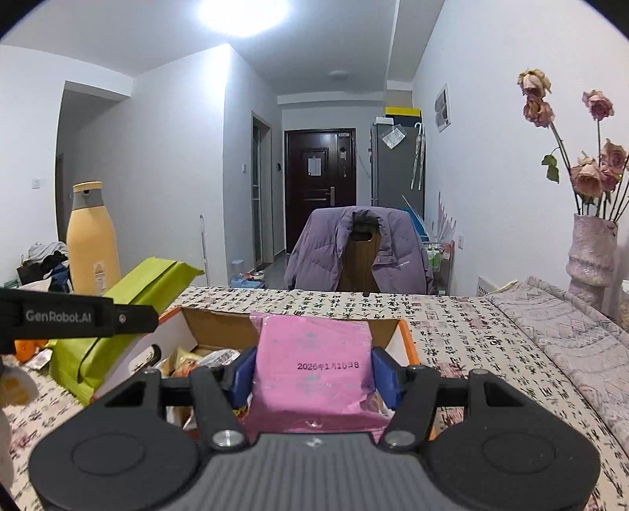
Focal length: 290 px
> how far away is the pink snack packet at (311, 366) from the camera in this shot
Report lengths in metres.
About 0.124 metres.
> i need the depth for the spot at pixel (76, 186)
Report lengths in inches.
About 19.5 inches.
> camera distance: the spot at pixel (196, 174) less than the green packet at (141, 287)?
No.
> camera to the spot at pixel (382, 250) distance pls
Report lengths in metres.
About 1.179 metres.
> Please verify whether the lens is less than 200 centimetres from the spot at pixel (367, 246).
Yes.
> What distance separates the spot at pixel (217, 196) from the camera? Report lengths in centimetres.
About 266.9 centimetres.
